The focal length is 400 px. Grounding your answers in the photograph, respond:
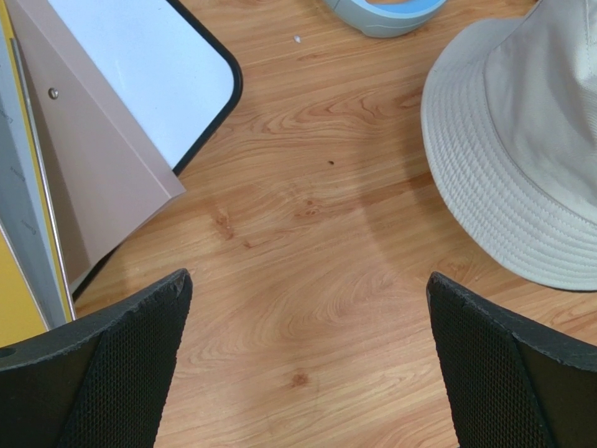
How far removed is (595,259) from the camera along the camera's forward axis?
0.980ft

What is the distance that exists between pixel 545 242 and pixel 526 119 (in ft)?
0.30

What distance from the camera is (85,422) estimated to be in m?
0.08

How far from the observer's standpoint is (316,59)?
465mm

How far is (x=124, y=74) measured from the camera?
299 millimetres

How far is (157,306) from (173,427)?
31.3 cm

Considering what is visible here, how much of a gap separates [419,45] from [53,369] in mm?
512

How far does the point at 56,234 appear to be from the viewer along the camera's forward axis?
287 mm

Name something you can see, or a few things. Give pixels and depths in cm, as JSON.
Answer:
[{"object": "beige hat", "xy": [580, 139], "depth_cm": 24.7}]

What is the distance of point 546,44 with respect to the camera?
0.25 m

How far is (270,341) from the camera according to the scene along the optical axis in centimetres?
39.6

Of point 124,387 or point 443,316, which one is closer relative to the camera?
point 124,387

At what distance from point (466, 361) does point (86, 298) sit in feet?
1.24

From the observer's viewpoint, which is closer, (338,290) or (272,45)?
(338,290)

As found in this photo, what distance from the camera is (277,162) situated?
43.5 cm

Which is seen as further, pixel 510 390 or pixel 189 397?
pixel 189 397

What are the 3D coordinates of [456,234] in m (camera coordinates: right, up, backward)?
(0.173, -0.012, -0.436)

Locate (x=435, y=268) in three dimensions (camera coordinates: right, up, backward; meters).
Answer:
(0.147, -0.048, -0.427)
